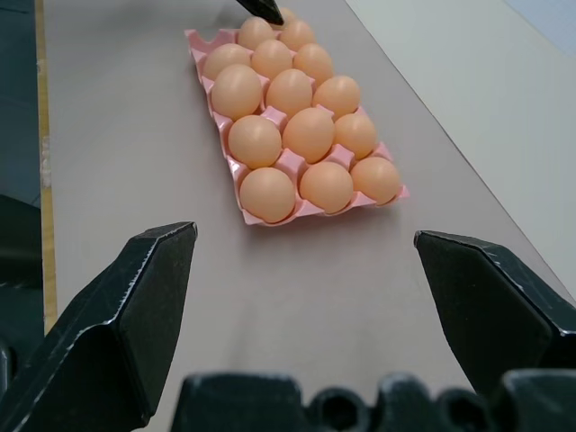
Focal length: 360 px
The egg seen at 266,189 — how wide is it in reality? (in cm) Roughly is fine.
Approximately 4 centimeters
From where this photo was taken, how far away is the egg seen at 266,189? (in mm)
Approximately 235 millimeters
